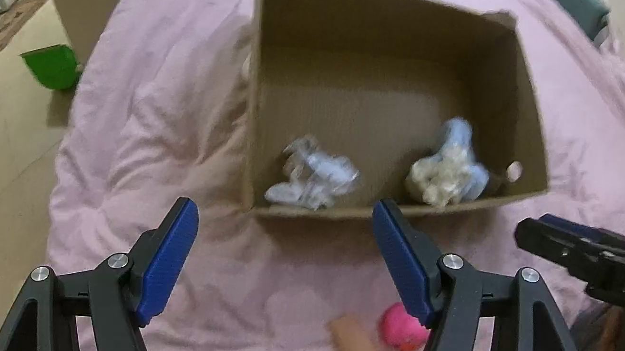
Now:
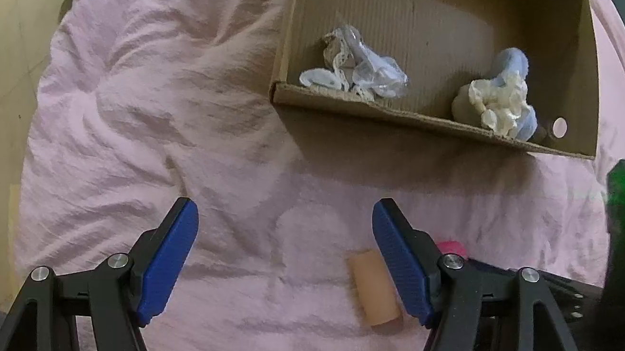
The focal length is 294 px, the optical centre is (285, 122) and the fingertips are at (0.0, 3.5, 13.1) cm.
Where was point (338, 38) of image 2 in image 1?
[293, 155]
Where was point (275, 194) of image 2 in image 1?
[261, 282]
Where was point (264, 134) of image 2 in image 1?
[246, 237]
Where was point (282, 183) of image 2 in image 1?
[266, 274]
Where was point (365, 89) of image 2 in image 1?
[320, 194]
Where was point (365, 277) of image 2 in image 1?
[346, 335]
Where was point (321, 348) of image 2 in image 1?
out of view
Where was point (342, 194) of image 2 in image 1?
[315, 274]
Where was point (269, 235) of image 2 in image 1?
[261, 314]
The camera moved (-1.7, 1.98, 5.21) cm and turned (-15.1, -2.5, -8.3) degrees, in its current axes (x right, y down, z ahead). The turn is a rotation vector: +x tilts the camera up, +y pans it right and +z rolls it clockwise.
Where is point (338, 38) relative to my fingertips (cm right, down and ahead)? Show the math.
Match in image 1: (293, 155)
Lens distortion: too large to triangulate
Depth ≈ 18.2 cm
Right of the camera ≈ 3.4 cm
Down from the camera ≈ -5.4 cm
From the fingertips = (right, down, depth) − fingertips = (3.4, -5.4, 18.2) − (0.0, 3.5, 13.1) = (3.4, -8.9, 5.1) cm
Is that point where the fingertips would close? no
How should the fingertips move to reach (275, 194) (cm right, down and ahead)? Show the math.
Match in image 1: (261, 282)
Lens distortion: too large to triangulate
Depth ≈ 18.0 cm
Right of the camera = (x − centre x) × depth / focal length = (275 − 285) × 18.0 / 294 = -0.6 cm
Down from the camera = (y − centre y) × depth / focal length = (194 − 122) × 18.0 / 294 = 4.4 cm
From the fingertips = (right, down, depth) − fingertips = (-0.6, 4.4, 18.0) − (0.0, 3.5, 13.1) = (-0.6, 0.9, 4.9) cm
Is that point where the fingertips would close? no
